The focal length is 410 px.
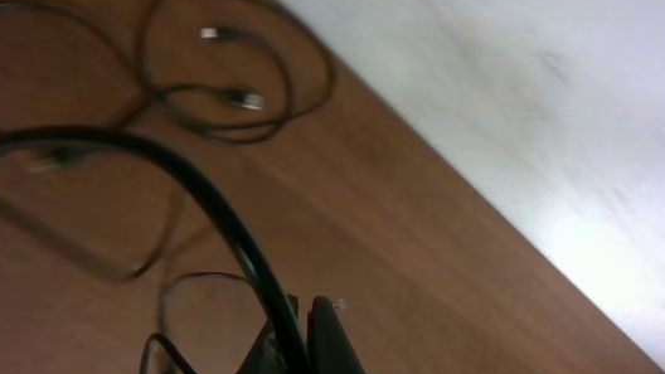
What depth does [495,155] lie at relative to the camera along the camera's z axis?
0.463 meters

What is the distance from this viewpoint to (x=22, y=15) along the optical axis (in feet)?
0.893

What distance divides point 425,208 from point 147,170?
30.3cm

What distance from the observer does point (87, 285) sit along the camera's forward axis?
0.930 feet

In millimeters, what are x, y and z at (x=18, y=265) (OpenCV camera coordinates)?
(-209, 52, 261)

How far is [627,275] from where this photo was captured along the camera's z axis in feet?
1.835

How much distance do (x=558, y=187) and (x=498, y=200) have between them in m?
0.086

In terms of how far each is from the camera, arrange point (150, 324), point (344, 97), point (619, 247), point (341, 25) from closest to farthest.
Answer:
point (150, 324)
point (341, 25)
point (344, 97)
point (619, 247)

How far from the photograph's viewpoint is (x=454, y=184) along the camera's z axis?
1.676 ft

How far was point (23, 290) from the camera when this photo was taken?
262 millimetres

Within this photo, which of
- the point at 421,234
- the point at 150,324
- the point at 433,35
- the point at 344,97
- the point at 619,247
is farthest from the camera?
the point at 619,247

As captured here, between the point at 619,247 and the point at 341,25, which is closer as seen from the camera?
the point at 341,25

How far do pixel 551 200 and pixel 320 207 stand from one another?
28.6 centimetres

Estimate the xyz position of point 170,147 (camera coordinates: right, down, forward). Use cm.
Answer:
(-13.0, -3.2, 32.3)

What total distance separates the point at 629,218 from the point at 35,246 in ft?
1.839

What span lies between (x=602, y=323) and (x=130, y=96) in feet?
2.480

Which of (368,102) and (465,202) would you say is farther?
(465,202)

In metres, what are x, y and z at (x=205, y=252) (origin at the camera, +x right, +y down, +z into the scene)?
(-0.104, 0.053, 0.332)

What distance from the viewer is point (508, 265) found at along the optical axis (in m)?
0.557

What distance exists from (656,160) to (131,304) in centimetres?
46.1

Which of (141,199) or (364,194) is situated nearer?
(141,199)

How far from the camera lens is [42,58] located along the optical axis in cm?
27.7

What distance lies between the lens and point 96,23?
0.299 m
